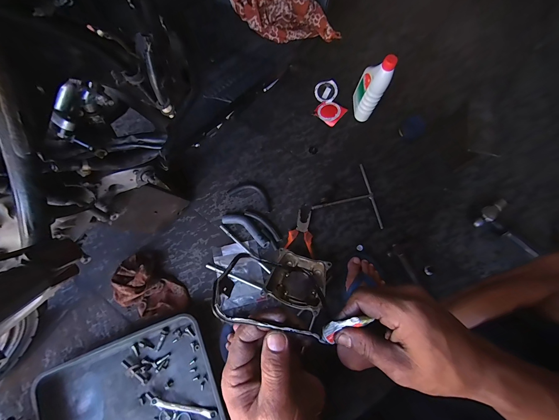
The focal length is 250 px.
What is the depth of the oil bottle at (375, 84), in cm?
67.7
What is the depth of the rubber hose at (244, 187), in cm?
68.4
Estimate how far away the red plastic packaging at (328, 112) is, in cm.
76.1
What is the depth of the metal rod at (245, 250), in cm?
64.6
